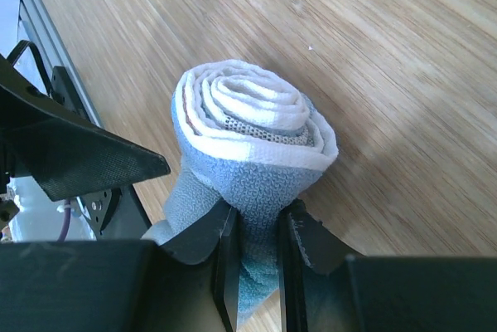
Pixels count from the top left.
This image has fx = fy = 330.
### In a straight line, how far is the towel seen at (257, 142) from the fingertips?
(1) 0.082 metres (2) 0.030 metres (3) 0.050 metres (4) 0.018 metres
3

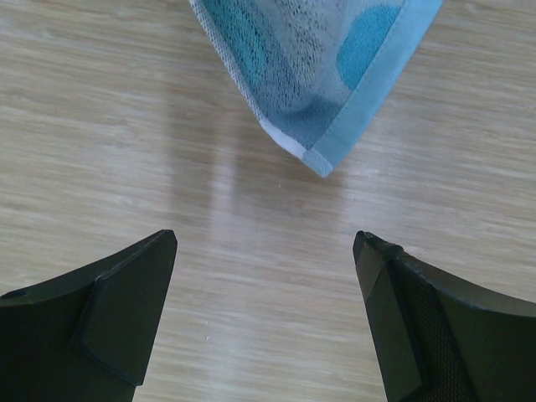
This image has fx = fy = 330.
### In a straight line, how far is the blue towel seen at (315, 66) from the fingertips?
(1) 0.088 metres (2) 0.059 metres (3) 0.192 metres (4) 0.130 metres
1

